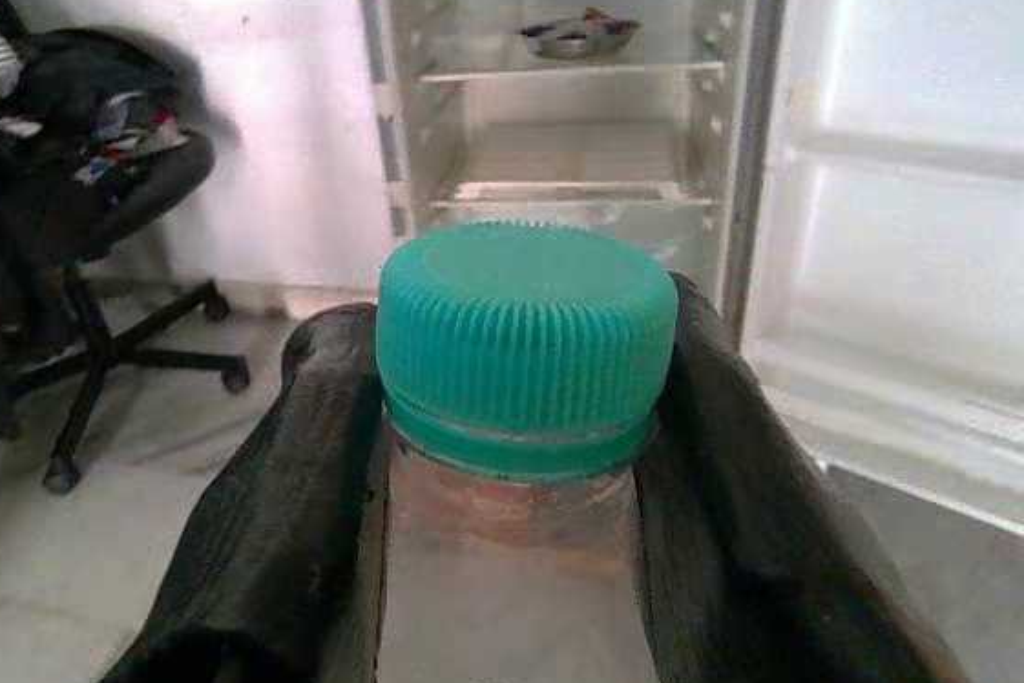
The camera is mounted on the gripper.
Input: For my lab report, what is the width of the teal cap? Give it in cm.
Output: 2.8 centimetres
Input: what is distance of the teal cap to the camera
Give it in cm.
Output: 6.2 centimetres
